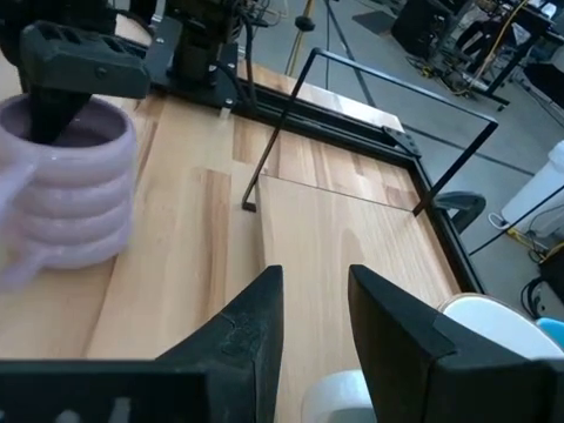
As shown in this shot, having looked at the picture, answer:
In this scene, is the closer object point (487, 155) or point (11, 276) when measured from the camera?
point (11, 276)

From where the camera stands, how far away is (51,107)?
0.766 ft

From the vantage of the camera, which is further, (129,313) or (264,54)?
(264,54)

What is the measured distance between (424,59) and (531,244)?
2.654 meters

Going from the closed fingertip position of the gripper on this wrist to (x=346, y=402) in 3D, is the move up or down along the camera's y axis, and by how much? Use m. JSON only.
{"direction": "down", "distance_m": 0.058}

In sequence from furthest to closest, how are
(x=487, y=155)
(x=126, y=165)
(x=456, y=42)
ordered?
(x=456, y=42) → (x=487, y=155) → (x=126, y=165)

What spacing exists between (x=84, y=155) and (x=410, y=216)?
35.5 centimetres

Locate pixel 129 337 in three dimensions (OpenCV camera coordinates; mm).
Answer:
(-111, 92, 276)

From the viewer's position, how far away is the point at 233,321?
0.232ft

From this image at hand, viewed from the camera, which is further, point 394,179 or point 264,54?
point 264,54

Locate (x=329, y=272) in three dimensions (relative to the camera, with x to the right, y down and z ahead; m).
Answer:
(0.042, 0.053, 0.334)

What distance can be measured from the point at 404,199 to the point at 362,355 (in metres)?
0.492

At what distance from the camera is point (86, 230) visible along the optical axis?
0.822 feet

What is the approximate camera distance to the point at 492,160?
3124mm

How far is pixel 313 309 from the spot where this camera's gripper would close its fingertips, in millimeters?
200

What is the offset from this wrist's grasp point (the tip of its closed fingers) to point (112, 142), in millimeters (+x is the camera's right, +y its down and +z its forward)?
(-118, -62, 130)

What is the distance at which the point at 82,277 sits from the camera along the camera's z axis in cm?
29.3

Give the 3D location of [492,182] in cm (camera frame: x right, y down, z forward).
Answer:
(158.5, -21.6, 282.4)

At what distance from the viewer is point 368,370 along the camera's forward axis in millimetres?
90

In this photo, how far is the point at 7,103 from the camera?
0.770 ft

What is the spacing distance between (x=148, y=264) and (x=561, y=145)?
2.609 meters

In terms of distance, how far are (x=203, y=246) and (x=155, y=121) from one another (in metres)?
0.188

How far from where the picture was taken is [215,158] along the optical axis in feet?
1.489

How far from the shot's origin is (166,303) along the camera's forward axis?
0.999ft

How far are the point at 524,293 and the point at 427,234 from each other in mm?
1859

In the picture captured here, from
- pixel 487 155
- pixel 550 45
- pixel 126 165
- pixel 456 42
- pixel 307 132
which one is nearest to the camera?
pixel 126 165

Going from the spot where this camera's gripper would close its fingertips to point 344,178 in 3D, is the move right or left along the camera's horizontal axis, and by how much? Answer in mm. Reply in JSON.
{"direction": "right", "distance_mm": 77}
